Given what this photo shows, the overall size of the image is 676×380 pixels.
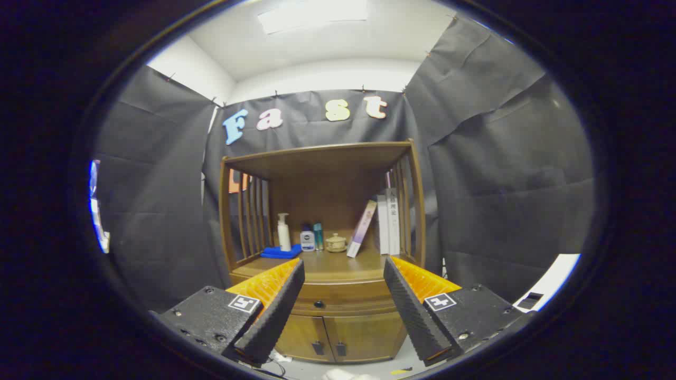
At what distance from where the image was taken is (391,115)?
1279 millimetres

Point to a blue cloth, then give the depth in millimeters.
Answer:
(280, 252), 575 millimeters

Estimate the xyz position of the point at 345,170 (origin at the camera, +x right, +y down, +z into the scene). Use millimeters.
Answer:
(11, -98, 647)

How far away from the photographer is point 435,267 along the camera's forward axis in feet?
2.987

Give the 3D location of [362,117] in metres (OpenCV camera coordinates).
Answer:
(0.162, -0.711, 1.268)

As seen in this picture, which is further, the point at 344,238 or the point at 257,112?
the point at 257,112

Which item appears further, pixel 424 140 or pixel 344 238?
pixel 424 140

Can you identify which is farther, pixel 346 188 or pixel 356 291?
pixel 346 188

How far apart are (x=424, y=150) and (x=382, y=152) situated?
849 mm

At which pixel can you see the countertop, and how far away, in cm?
[338,262], 51.5 cm

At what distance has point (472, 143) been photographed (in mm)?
637

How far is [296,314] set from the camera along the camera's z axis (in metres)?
0.336

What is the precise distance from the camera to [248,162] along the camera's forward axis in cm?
44.9

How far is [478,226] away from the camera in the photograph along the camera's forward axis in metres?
0.619

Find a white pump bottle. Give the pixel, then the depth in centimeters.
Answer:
(284, 232), 64.4 centimeters

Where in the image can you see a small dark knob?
(318,304)

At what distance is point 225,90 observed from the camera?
132.8cm

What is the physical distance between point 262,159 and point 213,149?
1.136 m

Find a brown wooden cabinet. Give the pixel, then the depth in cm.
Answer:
(322, 211), 72.6 cm

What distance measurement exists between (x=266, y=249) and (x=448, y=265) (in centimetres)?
99.1

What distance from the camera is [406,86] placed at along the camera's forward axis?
123.5 centimetres

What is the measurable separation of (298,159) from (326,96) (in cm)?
125.4
